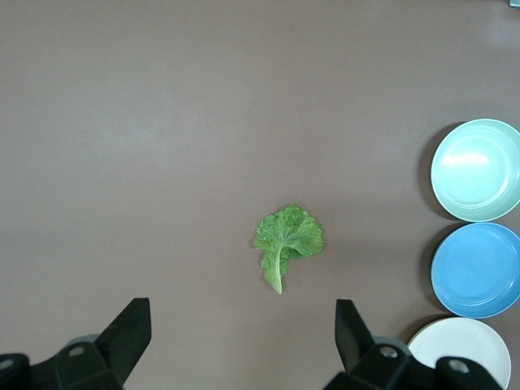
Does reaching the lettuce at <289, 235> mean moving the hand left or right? Right.
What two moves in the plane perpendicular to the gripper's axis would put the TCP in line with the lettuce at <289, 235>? Right 6.1 cm, down 4.7 cm.
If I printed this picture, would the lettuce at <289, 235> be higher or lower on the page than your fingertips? Higher.
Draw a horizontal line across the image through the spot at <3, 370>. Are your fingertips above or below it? Above.
